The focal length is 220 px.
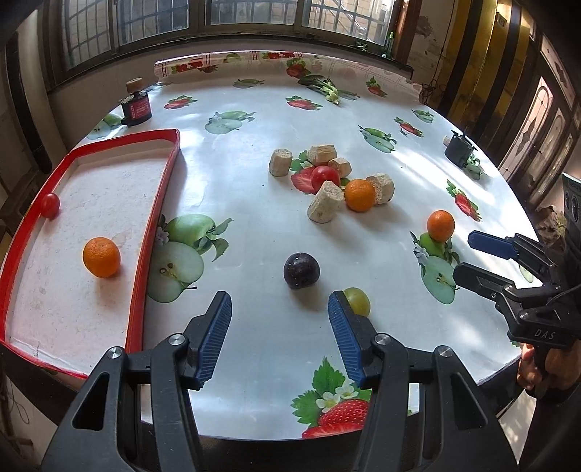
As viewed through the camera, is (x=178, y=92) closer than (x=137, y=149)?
No

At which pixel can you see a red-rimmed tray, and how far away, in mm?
(157, 202), 182 mm

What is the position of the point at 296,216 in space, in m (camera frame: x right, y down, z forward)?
(0.018, -0.022, 0.220)

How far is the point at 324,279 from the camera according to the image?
0.182 metres

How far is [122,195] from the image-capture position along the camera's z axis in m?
0.210

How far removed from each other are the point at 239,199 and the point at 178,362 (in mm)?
182

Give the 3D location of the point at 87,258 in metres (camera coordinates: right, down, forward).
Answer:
(-0.154, 0.016, 0.130)

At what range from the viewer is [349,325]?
0.085 m

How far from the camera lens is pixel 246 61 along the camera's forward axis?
1.489 feet

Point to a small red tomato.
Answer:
(50,205)

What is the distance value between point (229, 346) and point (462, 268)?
0.581 ft

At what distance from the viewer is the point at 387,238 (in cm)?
21.4

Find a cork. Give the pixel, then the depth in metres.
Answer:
(135, 85), 0.274 metres

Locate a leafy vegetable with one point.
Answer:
(323,85)

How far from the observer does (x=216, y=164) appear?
0.259 meters

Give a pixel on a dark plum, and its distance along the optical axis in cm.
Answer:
[301, 271], 16.3 cm

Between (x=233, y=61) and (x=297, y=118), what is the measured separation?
310 mm

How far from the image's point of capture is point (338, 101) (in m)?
0.425

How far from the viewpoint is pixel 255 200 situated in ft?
0.747

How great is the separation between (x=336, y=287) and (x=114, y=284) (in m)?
0.189

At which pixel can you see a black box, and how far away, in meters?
(459,150), 0.335 meters

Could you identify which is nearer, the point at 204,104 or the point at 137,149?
the point at 137,149

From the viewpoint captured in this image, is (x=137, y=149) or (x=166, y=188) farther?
(x=137, y=149)
